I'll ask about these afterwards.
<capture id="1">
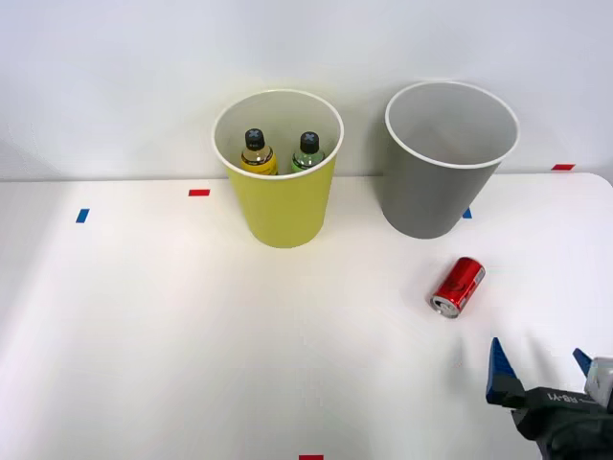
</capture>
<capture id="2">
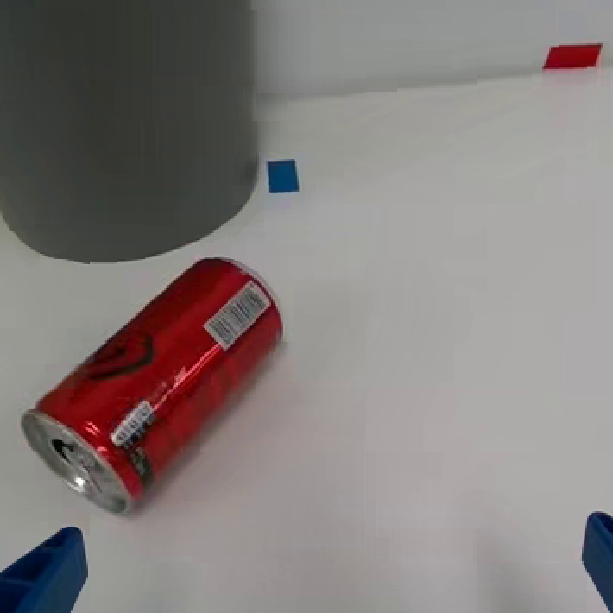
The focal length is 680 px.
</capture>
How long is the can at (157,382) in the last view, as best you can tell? 11.1 centimeters
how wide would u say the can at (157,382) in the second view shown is 4.9 centimeters
